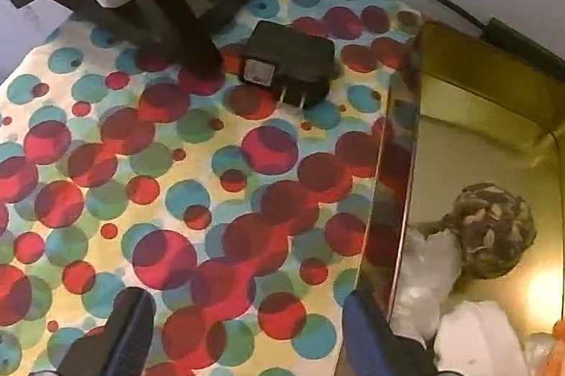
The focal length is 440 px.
Question: In this frame rotated by 180 degrees, is the black router near 171,19 to the right or left of the power adapter near 287,60?
Answer: right

Question: Suppose the robot picks up the black router near 171,19, then the power adapter near 287,60. Which way does its hand move between the picks, right or left?
Answer: right

Question: A person stands in front of the camera, facing it. Which of their hands, right or left, is nearer to the gold tin tray near 494,119?
Answer: left

